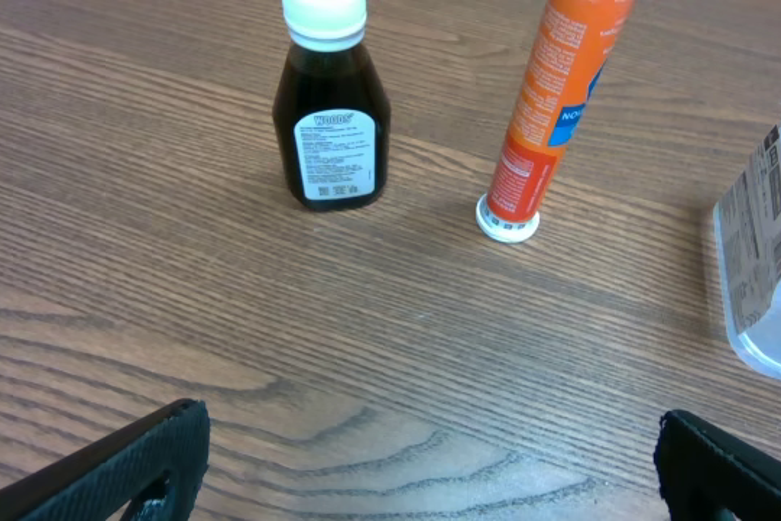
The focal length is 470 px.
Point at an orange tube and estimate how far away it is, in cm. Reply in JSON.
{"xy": [582, 22], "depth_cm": 15.2}
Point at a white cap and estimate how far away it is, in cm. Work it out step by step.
Pixel: (324, 22)
Opposite edges: (288, 26), (363, 26)
Size in pixels = 363 - 288 = 75 px
Real size ≈ 2.7 cm
Distance = focal length · real size / size in pixels = 470 · 2.7 / 75 = 16.9 cm
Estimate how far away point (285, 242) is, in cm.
23.3
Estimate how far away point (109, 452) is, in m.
0.07
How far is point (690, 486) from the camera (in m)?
0.08
